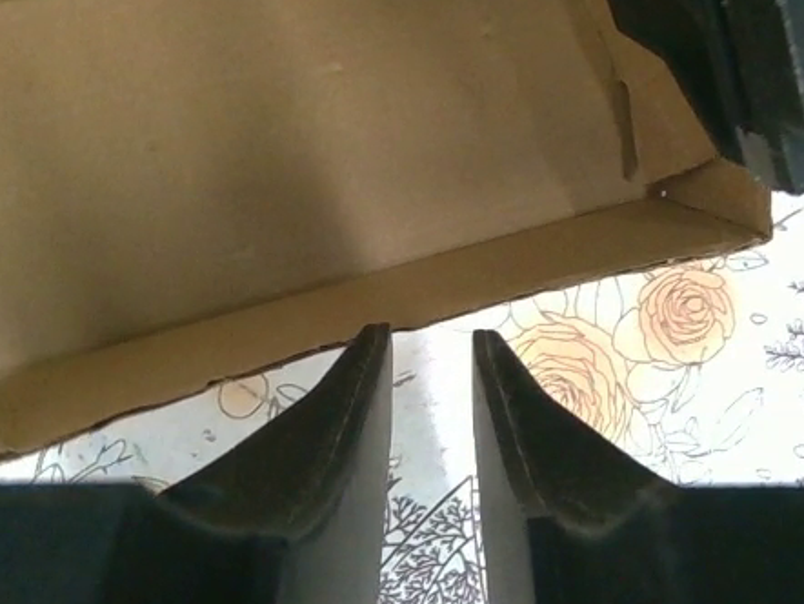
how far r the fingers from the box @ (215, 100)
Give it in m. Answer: Approximately 0.092 m
